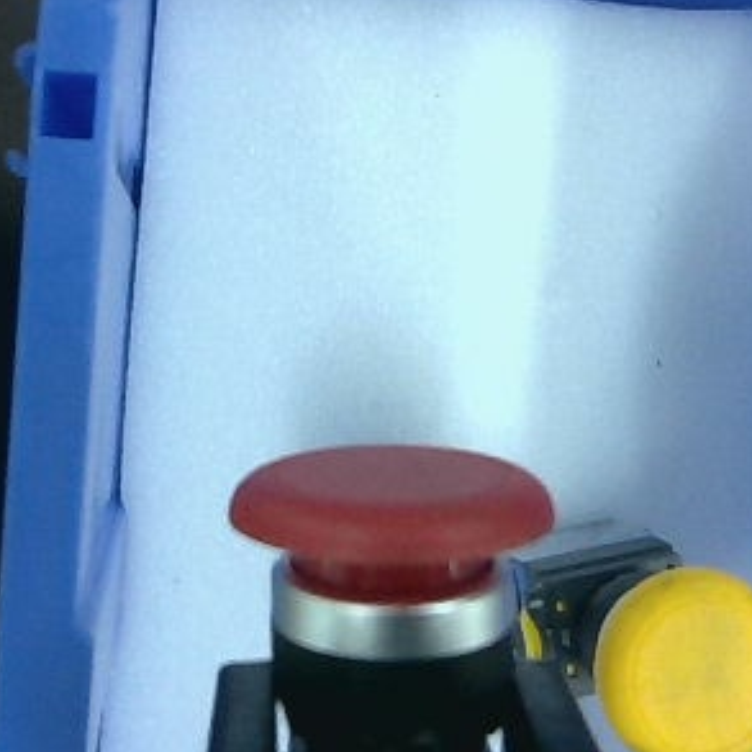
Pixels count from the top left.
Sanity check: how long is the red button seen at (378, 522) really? 4.0 centimetres
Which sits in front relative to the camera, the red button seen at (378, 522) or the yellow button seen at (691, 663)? the red button
